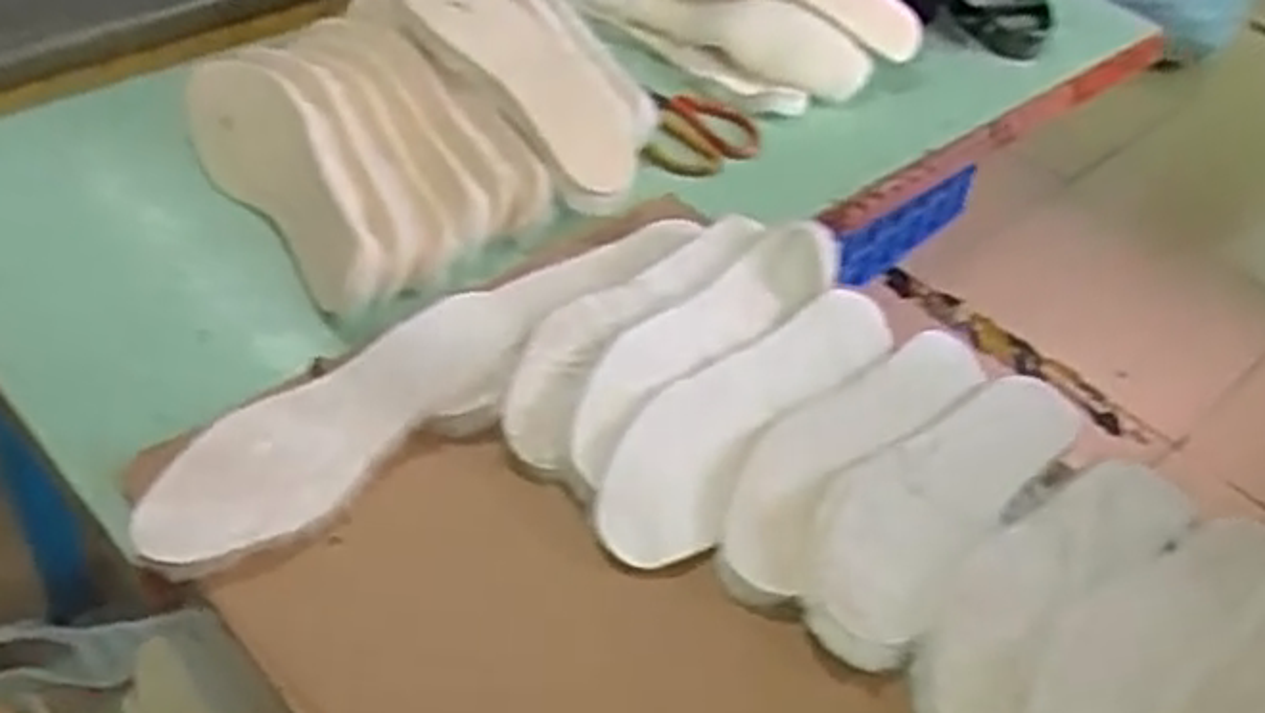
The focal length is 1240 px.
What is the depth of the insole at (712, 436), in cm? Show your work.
Edge pixels: (853, 291), (614, 556)
Real span ≈ 24.0 cm
Apparent span = √((853 − 614)² + (556 − 291)²) = 357 px
Distance from the camera = focal length × real span ÷ apparent span = 1240 × 24.0 ÷ 357 = 83.4 cm
